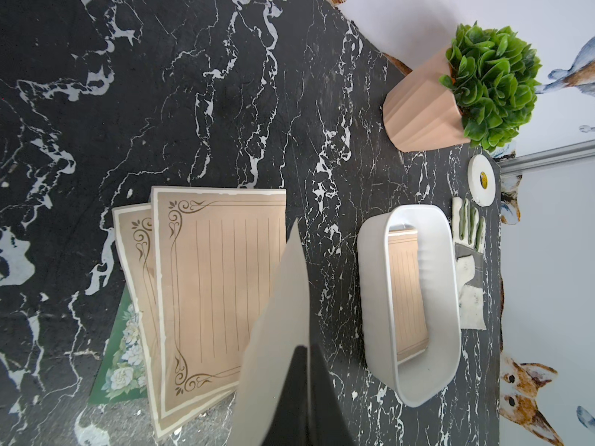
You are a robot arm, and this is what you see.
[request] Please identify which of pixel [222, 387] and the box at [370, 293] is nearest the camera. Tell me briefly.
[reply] Comparing pixel [222, 387] with the box at [370, 293], the nearer to the camera is pixel [222, 387].
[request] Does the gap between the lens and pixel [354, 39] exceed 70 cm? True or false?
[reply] false
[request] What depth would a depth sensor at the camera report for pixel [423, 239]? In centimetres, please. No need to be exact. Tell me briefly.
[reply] From the viewpoint of this photo, pixel [423, 239] is 41 cm away.
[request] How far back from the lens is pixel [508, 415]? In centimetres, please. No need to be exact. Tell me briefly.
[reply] The distance from the camera to pixel [508, 415] is 59 cm.
